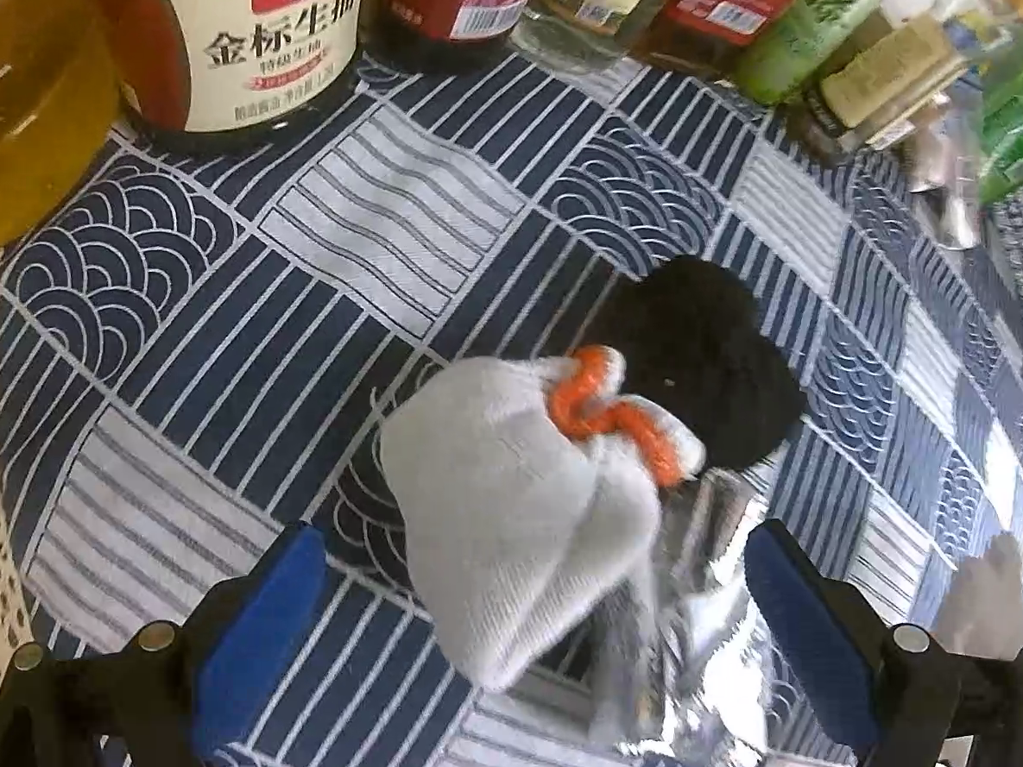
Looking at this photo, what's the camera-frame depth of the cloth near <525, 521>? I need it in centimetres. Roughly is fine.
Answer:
12
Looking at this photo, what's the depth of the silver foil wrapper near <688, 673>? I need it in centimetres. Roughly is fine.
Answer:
13
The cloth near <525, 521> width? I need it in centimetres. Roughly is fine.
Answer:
6
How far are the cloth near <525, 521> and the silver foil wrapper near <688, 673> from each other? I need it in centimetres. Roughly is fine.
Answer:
7
